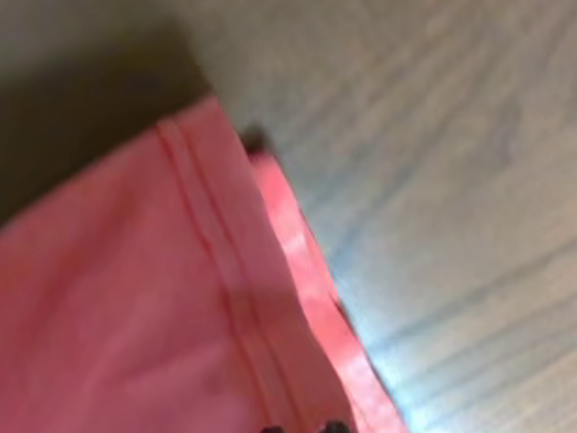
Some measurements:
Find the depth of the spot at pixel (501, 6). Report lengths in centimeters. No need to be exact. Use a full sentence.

Seen from the camera, the spot at pixel (501, 6) lies at a depth of 20 centimetres.

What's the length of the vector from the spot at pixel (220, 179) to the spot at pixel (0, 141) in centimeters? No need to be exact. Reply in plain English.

Straight-line distance, the spot at pixel (220, 179) to the spot at pixel (0, 141): 6 centimetres.

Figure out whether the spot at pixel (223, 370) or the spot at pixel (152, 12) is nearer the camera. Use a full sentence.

Of the spot at pixel (152, 12) and the spot at pixel (223, 370), the shallower in depth is the spot at pixel (152, 12).

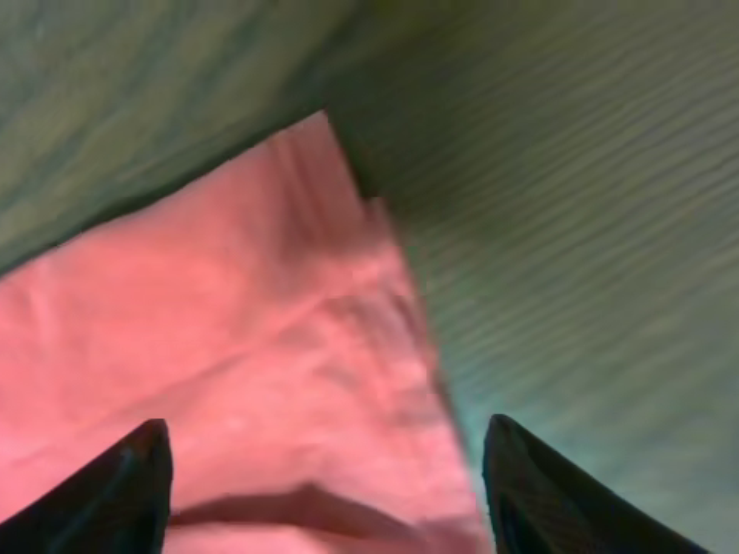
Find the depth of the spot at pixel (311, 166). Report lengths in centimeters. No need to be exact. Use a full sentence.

Seen from the camera, the spot at pixel (311, 166) lies at a depth of 16 centimetres.

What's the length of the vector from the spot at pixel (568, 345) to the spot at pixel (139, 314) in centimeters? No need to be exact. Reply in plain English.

Straight-line distance, the spot at pixel (568, 345) to the spot at pixel (139, 314): 15 centimetres.

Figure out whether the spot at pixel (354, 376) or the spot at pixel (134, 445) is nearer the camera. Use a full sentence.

Of the spot at pixel (134, 445) and the spot at pixel (354, 376), the shallower in depth is the spot at pixel (134, 445).

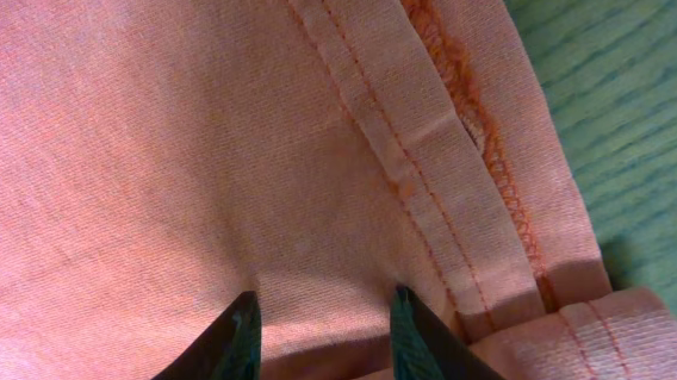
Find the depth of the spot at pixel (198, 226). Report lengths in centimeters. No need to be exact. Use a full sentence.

Seen from the camera, the spot at pixel (198, 226) lies at a depth of 9 centimetres.

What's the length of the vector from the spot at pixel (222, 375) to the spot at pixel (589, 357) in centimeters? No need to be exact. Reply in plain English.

Straight-line distance, the spot at pixel (222, 375) to the spot at pixel (589, 357): 7 centimetres.

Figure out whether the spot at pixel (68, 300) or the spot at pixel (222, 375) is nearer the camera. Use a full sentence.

Of the spot at pixel (222, 375) and the spot at pixel (68, 300), the shallower in depth is the spot at pixel (222, 375).

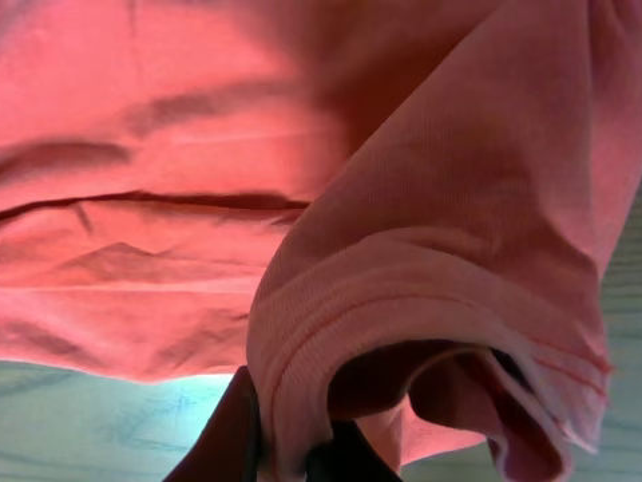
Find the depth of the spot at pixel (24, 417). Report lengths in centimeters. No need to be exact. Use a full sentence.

Seen from the camera, the spot at pixel (24, 417) lies at a depth of 22 centimetres.

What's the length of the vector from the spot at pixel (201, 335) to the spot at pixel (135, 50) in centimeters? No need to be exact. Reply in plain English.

Straight-line distance, the spot at pixel (201, 335) to the spot at pixel (135, 50): 12 centimetres.

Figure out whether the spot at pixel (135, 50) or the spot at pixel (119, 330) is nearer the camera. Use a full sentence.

Of the spot at pixel (119, 330) and the spot at pixel (135, 50), the shallower in depth is the spot at pixel (135, 50).

